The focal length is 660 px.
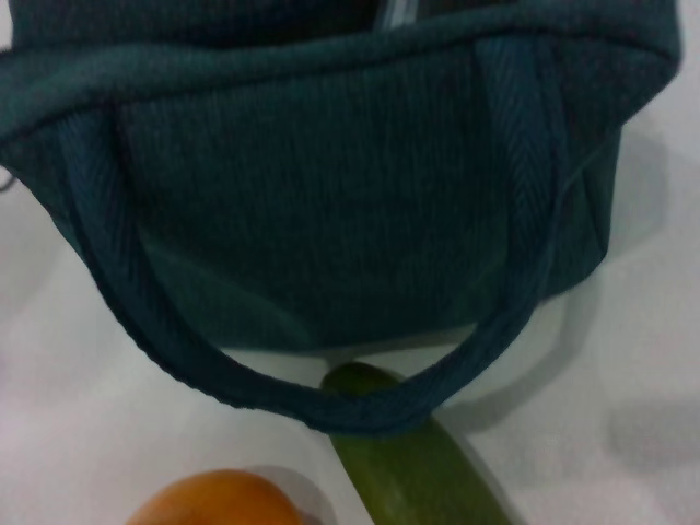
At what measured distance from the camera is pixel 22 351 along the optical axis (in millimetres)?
345

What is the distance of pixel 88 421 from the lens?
32.5 cm

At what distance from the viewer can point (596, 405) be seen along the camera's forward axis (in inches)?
11.67

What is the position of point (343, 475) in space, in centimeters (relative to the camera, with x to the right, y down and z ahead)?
(-0.6, 9.4, 29.8)

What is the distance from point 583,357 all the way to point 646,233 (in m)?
0.076

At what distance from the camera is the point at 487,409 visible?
0.299 meters

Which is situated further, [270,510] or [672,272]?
[672,272]

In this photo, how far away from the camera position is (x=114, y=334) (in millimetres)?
345

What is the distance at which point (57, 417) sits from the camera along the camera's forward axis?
1.071 feet

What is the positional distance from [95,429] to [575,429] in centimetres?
22.4

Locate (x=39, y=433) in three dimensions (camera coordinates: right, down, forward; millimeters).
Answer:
(-153, 81, 323)

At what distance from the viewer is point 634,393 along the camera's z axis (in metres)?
0.302

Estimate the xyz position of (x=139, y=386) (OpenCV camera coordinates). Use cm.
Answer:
(-10.8, 6.0, 33.0)

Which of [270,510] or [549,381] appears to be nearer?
[270,510]

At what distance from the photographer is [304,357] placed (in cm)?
32.1

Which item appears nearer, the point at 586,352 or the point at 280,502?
the point at 280,502

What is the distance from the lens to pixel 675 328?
12.15 inches

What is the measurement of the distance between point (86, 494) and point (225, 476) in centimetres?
8.9

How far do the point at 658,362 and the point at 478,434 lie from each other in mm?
89
